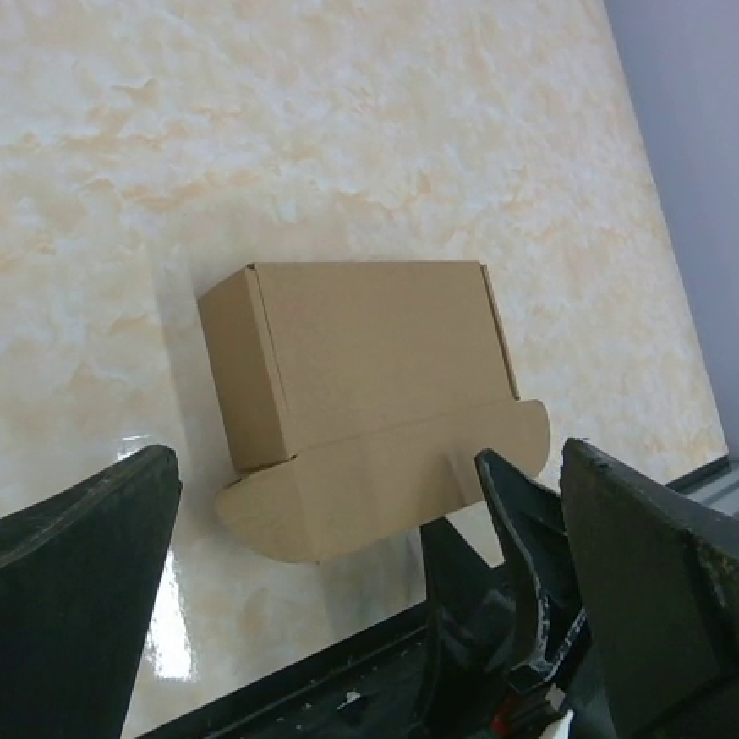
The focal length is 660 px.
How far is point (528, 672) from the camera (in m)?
0.253
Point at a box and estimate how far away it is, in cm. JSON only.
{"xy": [366, 381], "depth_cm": 33.4}
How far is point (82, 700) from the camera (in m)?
0.099
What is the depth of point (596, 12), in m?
0.780
